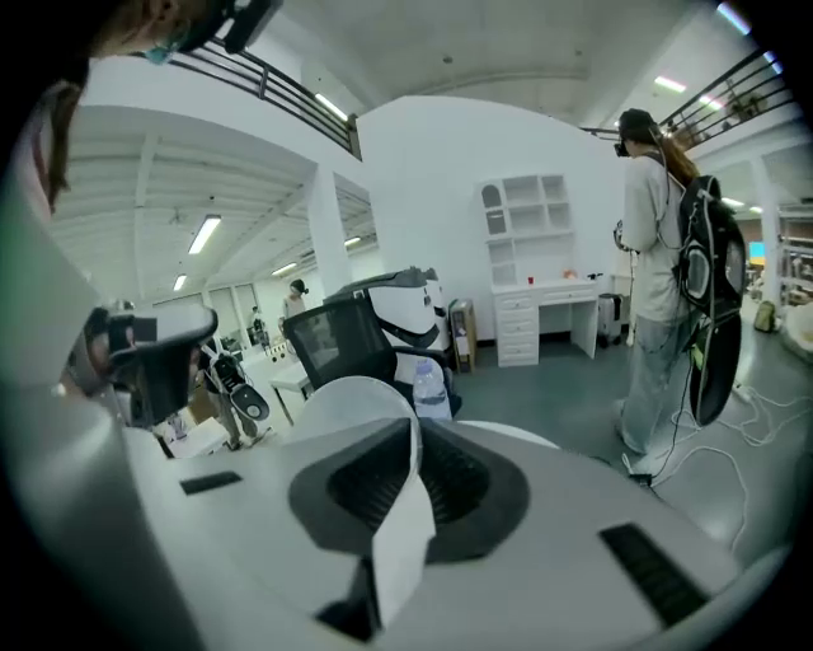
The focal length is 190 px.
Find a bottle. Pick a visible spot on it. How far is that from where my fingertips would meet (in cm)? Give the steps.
Where the fingertips would meet: pixel (402, 412), depth ≈ 10.7 cm
Bottle: pixel (430, 398), depth ≈ 33.7 cm
Forward = object depth - fingertip depth = 33.7 - 10.7 = 23.0 cm
Right of the fingertips ≈ 3.5 cm
Down from the fingertips ≈ 8.6 cm
Straight-line distance = √(forward² + right² + down²) = √(23.0² + 3.5² + 8.6²) = 24.8 cm
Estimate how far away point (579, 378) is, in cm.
128.1
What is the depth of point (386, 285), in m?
1.081
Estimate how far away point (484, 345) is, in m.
2.328
